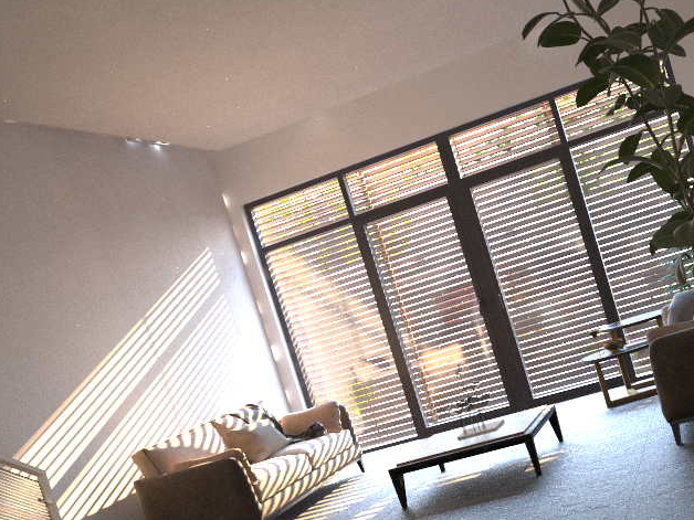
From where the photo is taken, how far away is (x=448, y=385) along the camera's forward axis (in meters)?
10.0

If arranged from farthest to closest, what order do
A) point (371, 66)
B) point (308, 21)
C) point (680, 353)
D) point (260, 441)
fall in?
point (371, 66) → point (260, 441) → point (308, 21) → point (680, 353)

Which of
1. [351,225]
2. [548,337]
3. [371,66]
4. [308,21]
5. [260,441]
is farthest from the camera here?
[351,225]

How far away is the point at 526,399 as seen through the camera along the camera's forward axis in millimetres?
9673

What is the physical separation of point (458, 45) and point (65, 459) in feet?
15.8

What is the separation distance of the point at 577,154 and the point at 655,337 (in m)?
3.77

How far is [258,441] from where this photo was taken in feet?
26.8

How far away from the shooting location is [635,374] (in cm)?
929

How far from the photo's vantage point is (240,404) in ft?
31.2

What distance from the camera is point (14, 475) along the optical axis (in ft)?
17.0

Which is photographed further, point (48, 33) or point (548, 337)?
point (548, 337)

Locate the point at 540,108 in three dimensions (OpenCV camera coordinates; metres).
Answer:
(1.89, -1.46, 9.61)

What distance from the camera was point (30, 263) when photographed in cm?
741

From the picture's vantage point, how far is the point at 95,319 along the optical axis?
7.88 meters

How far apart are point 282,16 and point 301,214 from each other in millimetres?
3911

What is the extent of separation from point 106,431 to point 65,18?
3.17 meters

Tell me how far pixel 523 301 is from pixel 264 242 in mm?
2868

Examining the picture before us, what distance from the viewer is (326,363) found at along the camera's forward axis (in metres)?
10.5

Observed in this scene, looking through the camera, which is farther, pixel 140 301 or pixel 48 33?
pixel 140 301

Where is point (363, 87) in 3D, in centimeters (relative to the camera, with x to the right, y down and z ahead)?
(16, -159, 937)

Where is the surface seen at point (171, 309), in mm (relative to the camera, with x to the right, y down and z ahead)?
(-1568, 455, 8961)

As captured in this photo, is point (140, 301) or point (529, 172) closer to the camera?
point (140, 301)

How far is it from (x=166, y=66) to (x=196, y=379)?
3.02 metres
